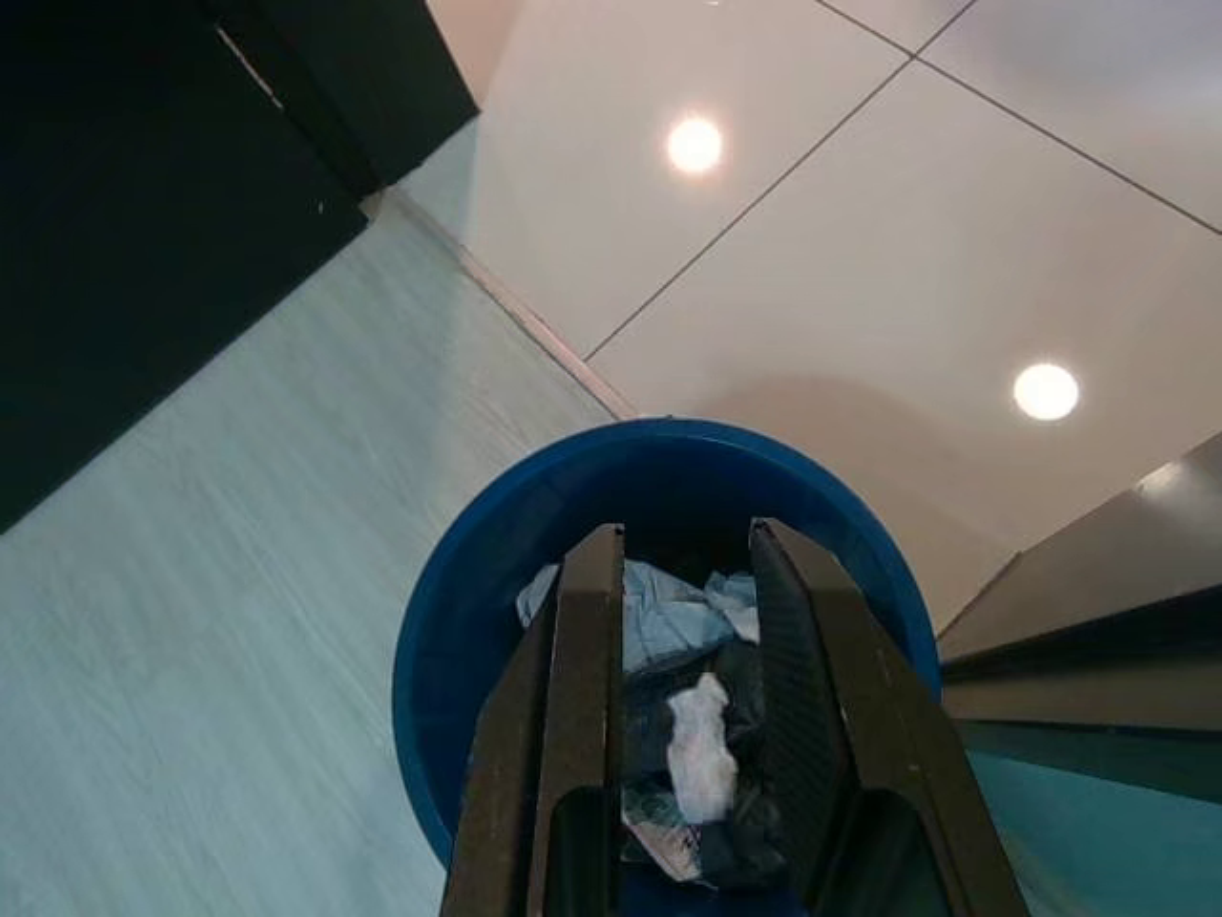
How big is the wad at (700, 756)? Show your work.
Actual size ≈ 7.3 cm
Edge pixels: (690, 689), (711, 823)
Size in the image = sqrt((711 - 690)^2 + (823 - 689)^2) = 136 px
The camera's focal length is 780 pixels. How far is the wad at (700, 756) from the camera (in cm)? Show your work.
Distance from the camera = focal length * actual size / size in the image = 780 * 7.3 / 136 = 41.9 cm
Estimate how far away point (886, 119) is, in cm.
82.2
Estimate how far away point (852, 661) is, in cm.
7.9
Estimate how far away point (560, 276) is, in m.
0.842
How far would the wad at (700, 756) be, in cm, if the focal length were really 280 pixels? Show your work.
Distance from the camera = focal length * actual size / size in the image = 280 * 7.3 / 136 = 15.0 cm
